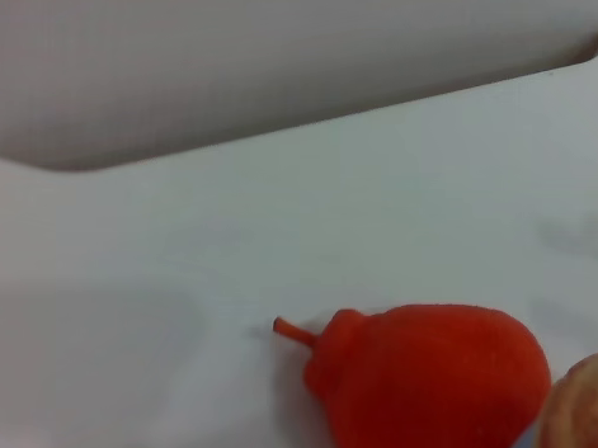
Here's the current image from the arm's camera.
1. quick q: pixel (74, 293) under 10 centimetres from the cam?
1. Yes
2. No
2. No
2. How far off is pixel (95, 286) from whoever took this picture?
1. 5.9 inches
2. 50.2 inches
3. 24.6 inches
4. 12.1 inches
4. 12.1 inches
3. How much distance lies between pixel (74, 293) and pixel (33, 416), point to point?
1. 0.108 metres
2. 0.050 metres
2. 0.050 metres
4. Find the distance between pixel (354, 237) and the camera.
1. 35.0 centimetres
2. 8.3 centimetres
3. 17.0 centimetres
1. 35.0 centimetres
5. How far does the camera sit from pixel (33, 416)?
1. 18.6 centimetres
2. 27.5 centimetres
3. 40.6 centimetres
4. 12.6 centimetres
2. 27.5 centimetres
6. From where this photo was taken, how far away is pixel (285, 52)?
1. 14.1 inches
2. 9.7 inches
1. 14.1 inches
